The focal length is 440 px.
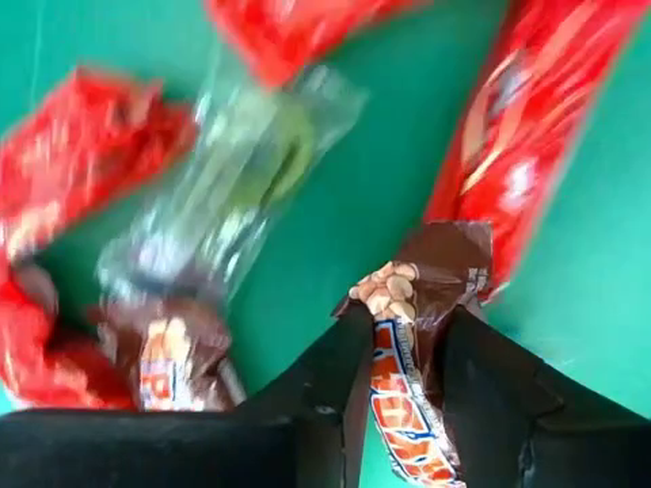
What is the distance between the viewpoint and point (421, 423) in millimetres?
95

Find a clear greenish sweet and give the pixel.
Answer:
(232, 171)

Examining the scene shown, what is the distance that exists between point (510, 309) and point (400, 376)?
63 millimetres

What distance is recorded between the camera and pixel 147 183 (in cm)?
11.3

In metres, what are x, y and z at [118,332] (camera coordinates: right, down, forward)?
(-0.059, 0.026, 0.129)

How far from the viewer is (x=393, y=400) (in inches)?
3.74

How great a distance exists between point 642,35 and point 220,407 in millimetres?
151

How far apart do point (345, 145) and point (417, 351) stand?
0.058 metres

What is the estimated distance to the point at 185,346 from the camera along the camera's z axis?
4.80 inches

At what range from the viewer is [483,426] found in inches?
2.72

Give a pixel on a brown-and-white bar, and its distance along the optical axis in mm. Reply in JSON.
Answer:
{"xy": [403, 373], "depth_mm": 92}

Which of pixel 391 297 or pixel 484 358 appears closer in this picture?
pixel 484 358

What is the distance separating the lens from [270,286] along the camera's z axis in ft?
0.439

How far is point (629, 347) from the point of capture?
14.3cm

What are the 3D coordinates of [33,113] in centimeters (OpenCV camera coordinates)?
(-7.6, -3.4, 11.8)

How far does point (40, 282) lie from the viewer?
0.390ft

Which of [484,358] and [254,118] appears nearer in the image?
[484,358]

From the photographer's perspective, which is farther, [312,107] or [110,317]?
[110,317]

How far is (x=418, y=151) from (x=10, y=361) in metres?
0.122
